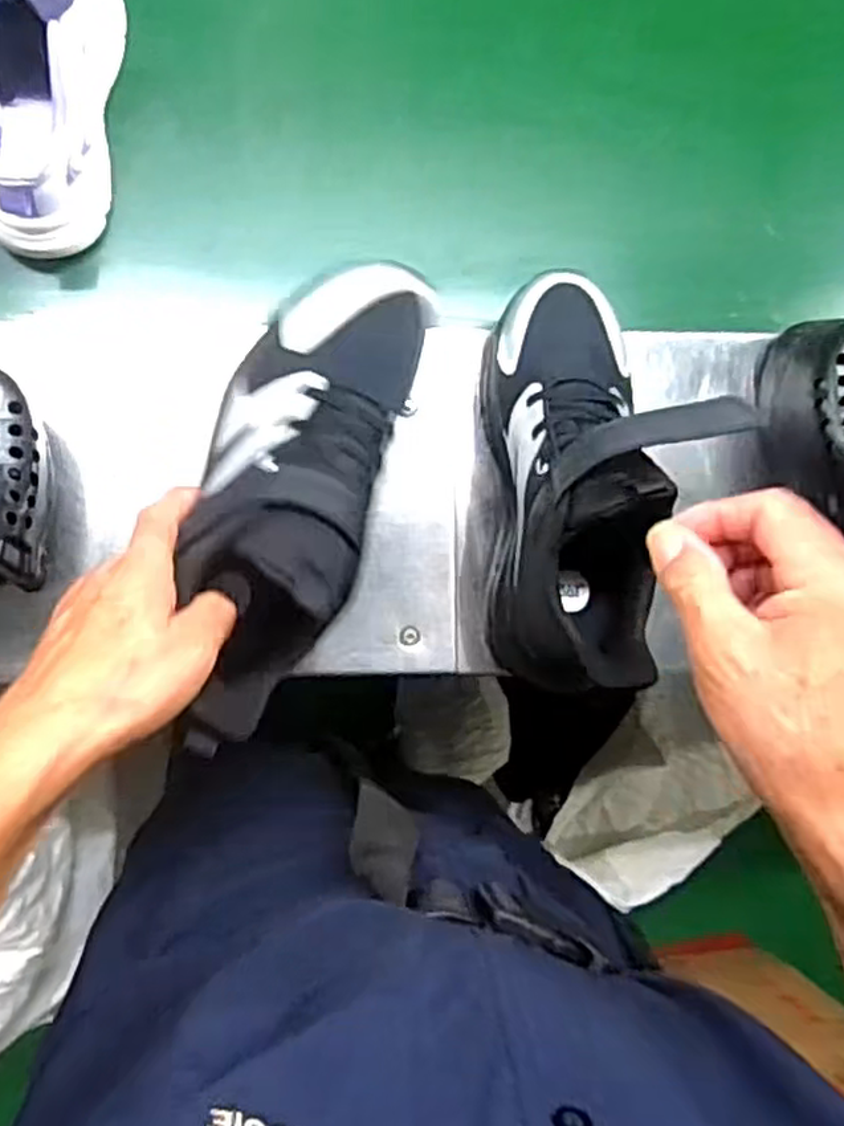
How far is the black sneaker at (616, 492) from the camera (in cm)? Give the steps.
Opposite edges: (572, 271), (572, 695)
Actual size parallel to the image plane ~ 25.6 cm
Size in the image = 695 - 271 = 424 px
Focal length ~ 860 px
Depth = focal length * actual size / size in the image = 860 * 25.6 / 424 = 51.9 cm
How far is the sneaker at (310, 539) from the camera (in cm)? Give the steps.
Opposite edges: (354, 267), (207, 755)
Actual size parallel to the image plane ~ 26.1 cm
Size in the image = sqrt((354 - 207)**2 + (755 - 267)**2) = 510 px
Depth = focal length * actual size / size in the image = 860 * 26.1 / 510 = 44.0 cm
